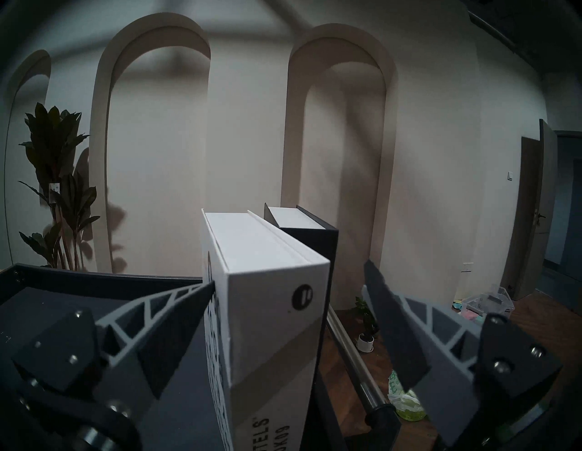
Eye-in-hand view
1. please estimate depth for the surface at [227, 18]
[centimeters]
119.2 cm.
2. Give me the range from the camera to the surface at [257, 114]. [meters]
1.345 m.
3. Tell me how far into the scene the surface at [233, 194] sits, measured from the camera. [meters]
1.423 m.
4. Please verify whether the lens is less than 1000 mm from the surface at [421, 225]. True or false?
False.
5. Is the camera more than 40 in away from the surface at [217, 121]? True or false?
True.
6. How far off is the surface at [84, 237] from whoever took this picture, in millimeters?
1329 mm.
